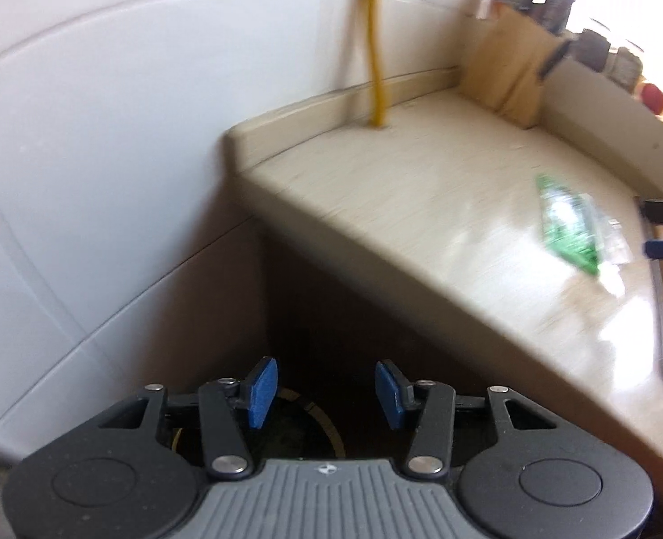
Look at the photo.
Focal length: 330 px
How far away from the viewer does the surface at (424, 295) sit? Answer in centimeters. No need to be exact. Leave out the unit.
23
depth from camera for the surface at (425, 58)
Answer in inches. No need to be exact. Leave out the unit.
18
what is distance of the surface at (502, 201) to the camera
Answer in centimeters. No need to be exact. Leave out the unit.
31
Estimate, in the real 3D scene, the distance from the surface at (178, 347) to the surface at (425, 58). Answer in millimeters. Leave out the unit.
578
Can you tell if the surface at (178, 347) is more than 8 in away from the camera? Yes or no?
yes
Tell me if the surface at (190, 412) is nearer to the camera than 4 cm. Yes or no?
no
